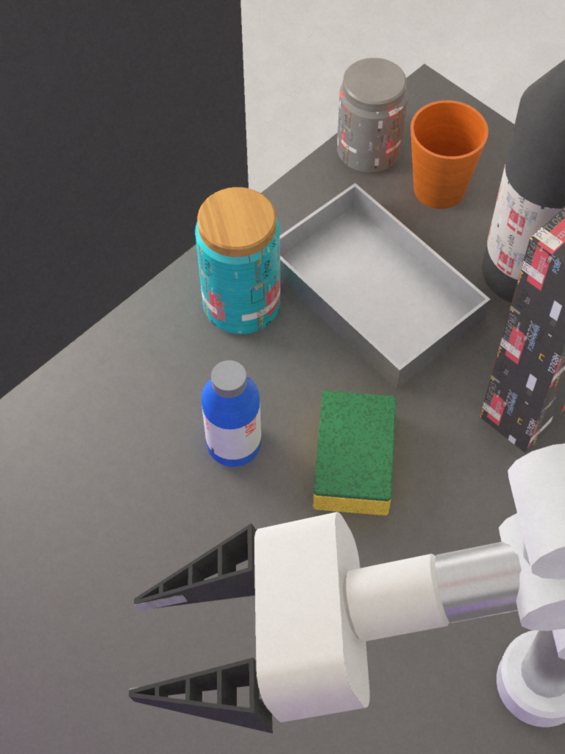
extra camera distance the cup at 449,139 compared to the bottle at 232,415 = 8.7 inches.
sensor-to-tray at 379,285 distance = 48.6 inches.
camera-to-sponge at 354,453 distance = 43.2 inches.
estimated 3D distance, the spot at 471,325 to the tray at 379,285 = 4.1 inches.
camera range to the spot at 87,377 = 46.6 inches.
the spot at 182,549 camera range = 43.0 inches.
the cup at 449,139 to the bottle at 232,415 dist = 16.5 inches.
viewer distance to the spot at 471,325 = 47.3 inches.
